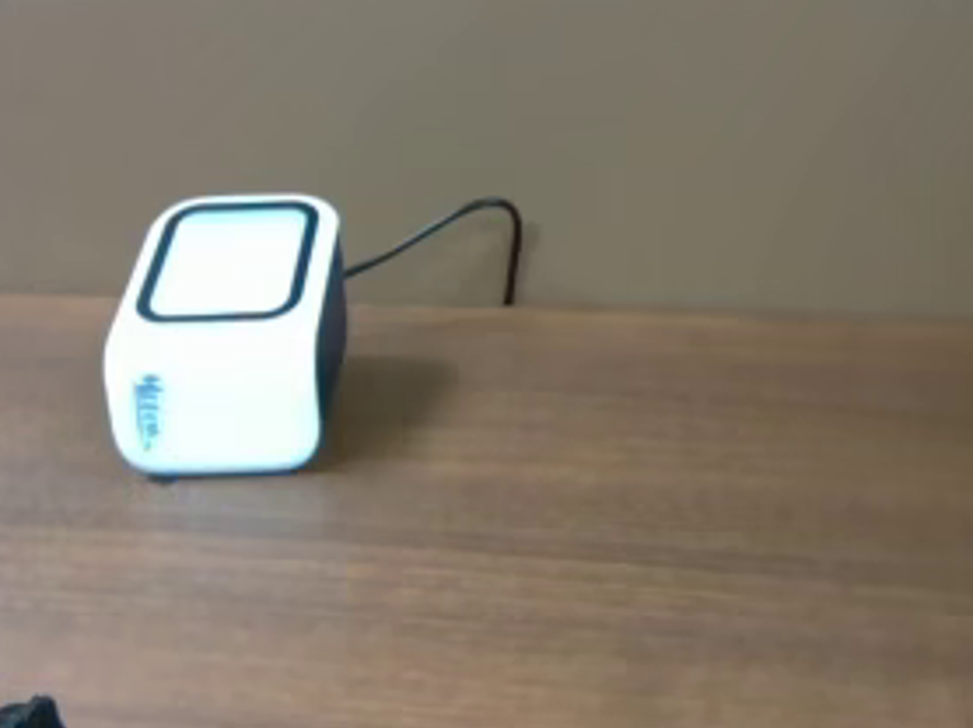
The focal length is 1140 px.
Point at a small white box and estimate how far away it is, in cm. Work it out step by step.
Location: (225, 344)
Endpoints: (110, 336), (344, 336)
Apparent size = 344 − 110 = 234 px
Physical size ≈ 9.6 cm
Depth = focal length × physical size / apparent size = 1140 × 9.6 / 234 = 46.8 cm
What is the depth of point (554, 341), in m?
0.60
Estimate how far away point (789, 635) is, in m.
0.39
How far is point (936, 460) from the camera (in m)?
0.49
